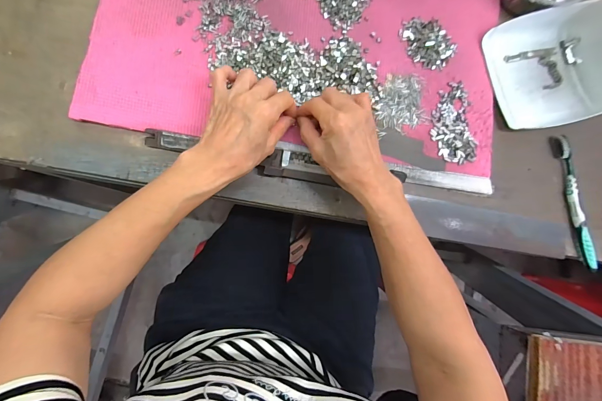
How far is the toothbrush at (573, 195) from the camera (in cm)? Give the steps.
Opposite edges: (557, 136), (592, 271)
Actual span parallel to the image plane: about 19.4 cm
Apparent span = sqrt((592 - 557)^2 + (271 - 136)^2) = 139 px
Focal length: about 310 px
Depth = focal length * actual span / apparent span = 310 * 19.4 / 139 = 43.3 cm
